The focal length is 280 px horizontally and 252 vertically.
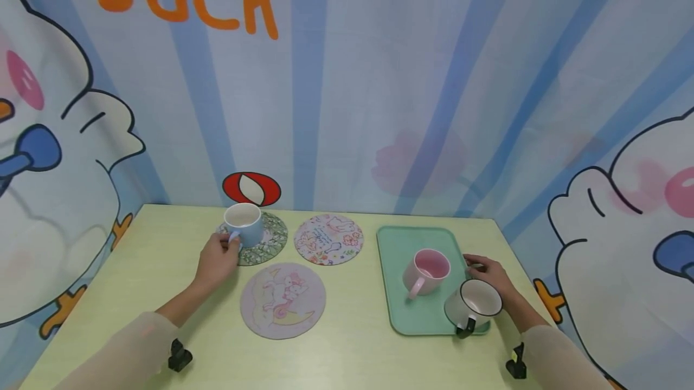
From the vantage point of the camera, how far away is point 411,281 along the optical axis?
649 millimetres

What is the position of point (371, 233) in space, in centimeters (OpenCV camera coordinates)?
(6.2, 11.4, 75.2)

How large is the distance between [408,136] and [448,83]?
0.452 feet

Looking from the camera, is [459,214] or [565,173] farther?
[459,214]

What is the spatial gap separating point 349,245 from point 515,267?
429 millimetres

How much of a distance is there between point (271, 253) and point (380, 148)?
37.4cm

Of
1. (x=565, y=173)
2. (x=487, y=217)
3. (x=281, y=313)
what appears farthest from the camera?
(x=487, y=217)

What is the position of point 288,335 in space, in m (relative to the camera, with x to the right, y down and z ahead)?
(-0.115, 0.299, 0.539)

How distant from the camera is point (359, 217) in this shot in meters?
0.796

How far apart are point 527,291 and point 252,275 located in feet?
2.147

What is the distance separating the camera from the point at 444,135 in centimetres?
62.4

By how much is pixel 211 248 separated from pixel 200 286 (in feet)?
0.311

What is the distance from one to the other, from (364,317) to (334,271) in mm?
129

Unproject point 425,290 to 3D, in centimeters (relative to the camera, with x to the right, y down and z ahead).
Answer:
(17.5, 23.8, 63.2)

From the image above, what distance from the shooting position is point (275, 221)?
29.26 inches

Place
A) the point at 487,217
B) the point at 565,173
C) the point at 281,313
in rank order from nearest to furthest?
the point at 281,313 < the point at 565,173 < the point at 487,217

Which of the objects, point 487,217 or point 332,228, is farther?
point 487,217

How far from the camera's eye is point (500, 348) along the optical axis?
0.581m

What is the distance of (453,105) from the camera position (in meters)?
0.574

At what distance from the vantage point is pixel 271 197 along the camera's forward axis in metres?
0.727

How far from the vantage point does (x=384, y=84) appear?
0.530m

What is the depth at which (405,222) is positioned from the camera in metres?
0.808

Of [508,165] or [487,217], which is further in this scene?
[487,217]
